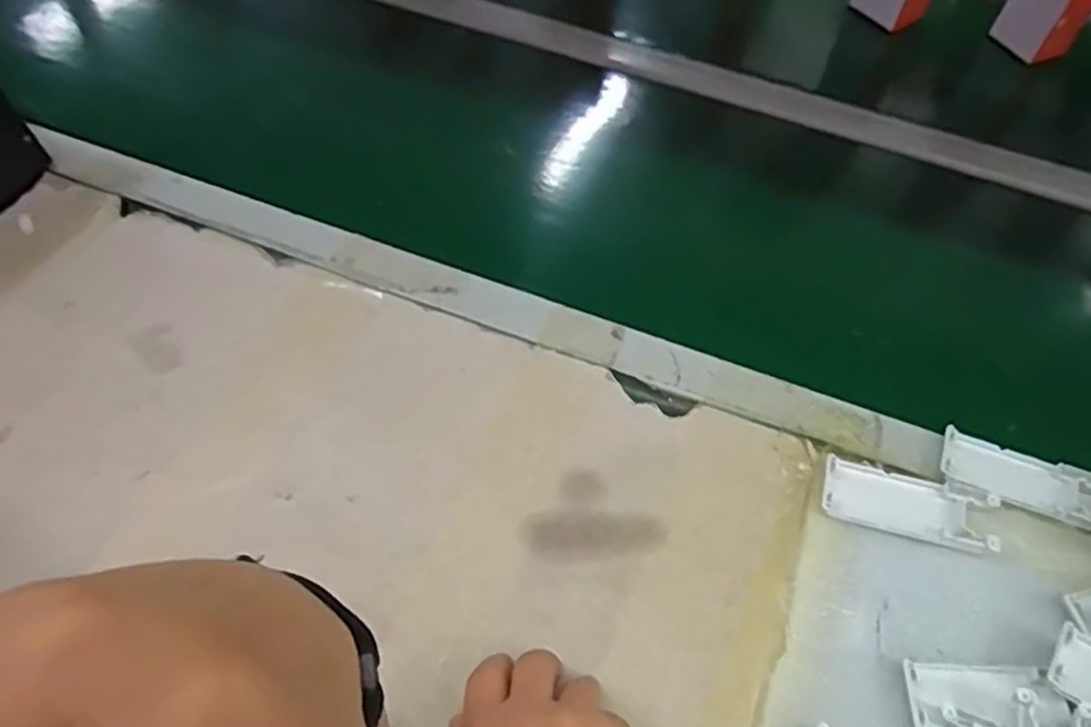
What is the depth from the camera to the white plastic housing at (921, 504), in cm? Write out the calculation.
Edge pixels: (822, 491), (999, 540)
Actual span across the line of sight ≈ 11.5 cm
Span in the image = sqrt((999 - 822)^2 + (540 - 491)^2) = 184 px
Focal length ≈ 690 px
Depth = focal length * actual span / span in the image = 690 * 11.5 / 184 = 43.1 cm
